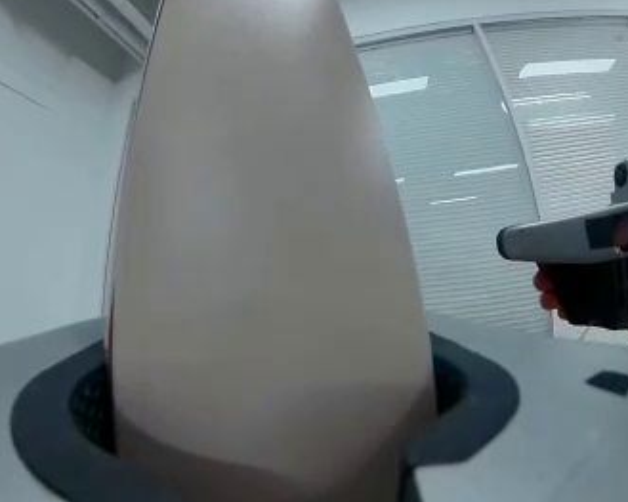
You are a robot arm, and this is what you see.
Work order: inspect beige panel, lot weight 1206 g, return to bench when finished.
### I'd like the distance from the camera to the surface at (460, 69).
~121.0cm

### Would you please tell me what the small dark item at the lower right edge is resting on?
On the grey surface

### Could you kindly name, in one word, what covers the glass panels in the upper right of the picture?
Blinds

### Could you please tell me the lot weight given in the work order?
1206 g

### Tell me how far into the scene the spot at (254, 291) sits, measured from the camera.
~5.7cm

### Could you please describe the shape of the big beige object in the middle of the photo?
It looks like a tall, smooth form that narrows toward the top.

